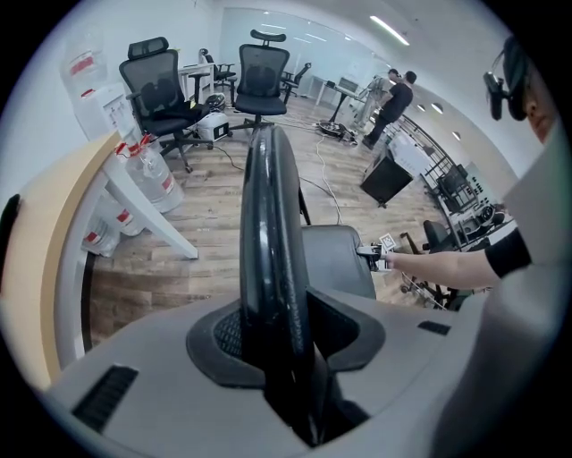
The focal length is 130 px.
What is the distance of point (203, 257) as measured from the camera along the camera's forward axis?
0.769 metres

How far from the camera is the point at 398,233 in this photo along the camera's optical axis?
130.6cm

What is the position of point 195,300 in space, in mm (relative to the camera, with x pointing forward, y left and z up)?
(643, 522, -449)

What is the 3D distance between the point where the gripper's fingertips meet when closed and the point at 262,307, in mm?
47

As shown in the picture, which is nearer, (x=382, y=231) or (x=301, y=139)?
(x=382, y=231)

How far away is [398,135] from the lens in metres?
1.051

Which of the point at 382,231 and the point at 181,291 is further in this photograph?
the point at 382,231

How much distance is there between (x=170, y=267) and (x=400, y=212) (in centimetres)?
251.6

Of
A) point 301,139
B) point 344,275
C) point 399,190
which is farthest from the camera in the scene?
point 301,139

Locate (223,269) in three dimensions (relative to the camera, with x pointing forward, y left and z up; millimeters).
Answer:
(770, 375, -286)

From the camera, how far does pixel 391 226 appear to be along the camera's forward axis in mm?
1324

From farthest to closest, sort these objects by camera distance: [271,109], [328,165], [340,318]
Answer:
1. [328,165]
2. [271,109]
3. [340,318]

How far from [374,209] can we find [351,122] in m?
3.181

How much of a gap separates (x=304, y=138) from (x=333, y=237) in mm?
1791

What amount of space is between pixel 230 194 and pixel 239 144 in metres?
0.755

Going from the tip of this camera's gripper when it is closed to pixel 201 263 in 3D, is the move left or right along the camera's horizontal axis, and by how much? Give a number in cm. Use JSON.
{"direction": "left", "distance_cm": 52.7}

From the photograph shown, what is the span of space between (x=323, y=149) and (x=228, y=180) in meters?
1.371

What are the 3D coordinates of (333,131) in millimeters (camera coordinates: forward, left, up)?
(1956, -838, 1557)

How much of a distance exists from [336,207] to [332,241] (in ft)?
2.672

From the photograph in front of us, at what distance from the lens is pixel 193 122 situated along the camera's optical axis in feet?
2.567

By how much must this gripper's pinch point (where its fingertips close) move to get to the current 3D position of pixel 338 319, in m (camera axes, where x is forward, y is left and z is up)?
(-0.044, -0.024, -0.003)

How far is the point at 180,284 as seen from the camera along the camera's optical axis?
653 millimetres

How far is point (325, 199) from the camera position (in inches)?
49.16

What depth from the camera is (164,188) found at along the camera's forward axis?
689 mm

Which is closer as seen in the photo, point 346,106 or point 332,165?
point 332,165

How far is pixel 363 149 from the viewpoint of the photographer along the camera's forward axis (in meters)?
2.158

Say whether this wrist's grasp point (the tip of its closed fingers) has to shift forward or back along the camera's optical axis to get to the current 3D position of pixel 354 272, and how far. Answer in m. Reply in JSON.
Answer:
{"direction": "forward", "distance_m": 0.372}
